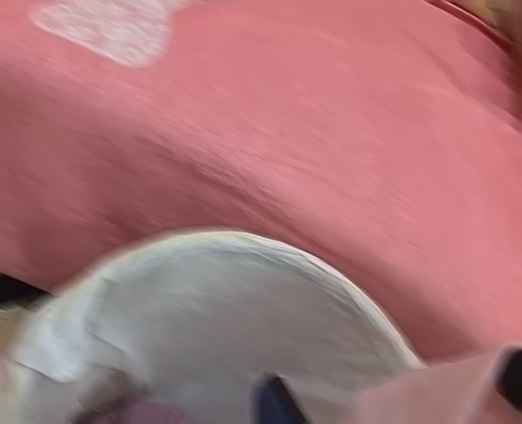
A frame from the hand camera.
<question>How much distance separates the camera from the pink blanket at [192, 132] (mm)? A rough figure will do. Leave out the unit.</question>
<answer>313</answer>
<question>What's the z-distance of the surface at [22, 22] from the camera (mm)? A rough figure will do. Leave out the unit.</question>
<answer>321</answer>
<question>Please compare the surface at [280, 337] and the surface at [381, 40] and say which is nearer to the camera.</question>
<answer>surface at [280, 337]</answer>
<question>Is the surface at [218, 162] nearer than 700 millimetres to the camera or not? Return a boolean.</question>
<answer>True</answer>
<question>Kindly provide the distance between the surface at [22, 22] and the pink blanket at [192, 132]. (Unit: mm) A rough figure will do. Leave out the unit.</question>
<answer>160</answer>
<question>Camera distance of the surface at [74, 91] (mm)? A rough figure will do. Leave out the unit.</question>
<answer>310</answer>
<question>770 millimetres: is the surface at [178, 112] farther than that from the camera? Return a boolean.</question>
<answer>False</answer>
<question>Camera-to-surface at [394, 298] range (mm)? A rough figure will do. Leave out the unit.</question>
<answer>319</answer>
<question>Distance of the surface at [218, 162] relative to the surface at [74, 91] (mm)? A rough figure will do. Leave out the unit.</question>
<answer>109</answer>
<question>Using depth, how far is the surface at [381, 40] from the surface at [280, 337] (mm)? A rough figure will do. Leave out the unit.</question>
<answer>381</answer>
